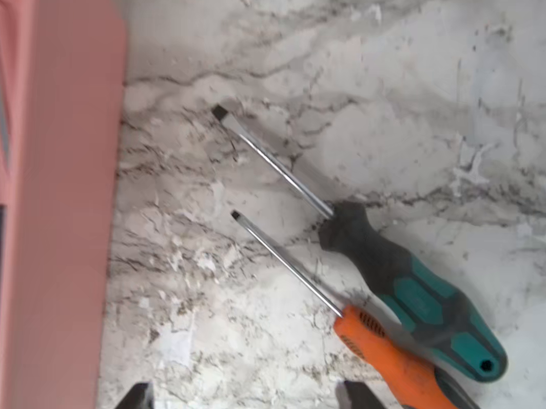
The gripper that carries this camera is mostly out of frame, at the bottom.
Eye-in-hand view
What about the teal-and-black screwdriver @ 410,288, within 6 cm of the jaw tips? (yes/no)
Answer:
no
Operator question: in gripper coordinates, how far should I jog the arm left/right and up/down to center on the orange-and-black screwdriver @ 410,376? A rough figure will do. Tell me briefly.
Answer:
You'd move 8 cm to the right and 5 cm down.
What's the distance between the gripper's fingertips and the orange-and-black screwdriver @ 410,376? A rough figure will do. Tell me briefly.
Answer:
Something like 10 cm.
